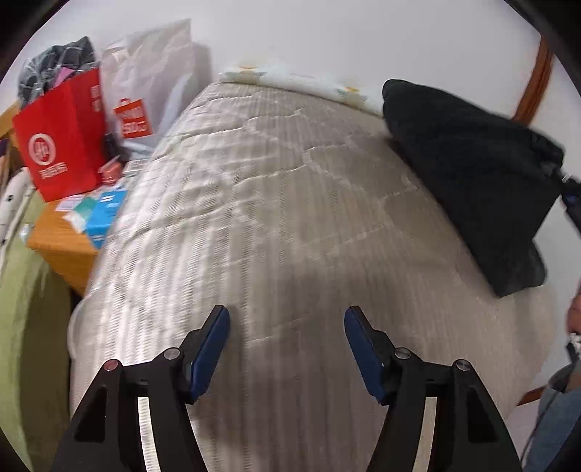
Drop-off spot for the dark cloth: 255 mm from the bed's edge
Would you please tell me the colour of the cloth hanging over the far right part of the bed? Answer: The cloth is black.
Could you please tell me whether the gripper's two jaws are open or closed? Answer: The gripper's two jaws are open, with a gap between them.
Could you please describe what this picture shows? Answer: A two-jawed black gripper is held over a bed with a pale, shiny quilted cover, with a dark cloth being lifted at the right and bags and small packages on a wooden surface at the left.
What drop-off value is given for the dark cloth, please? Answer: The given value is 255 mm from the bed's edge.
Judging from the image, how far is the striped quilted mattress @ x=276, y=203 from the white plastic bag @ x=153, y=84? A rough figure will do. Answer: They're about 0.38 m apart.
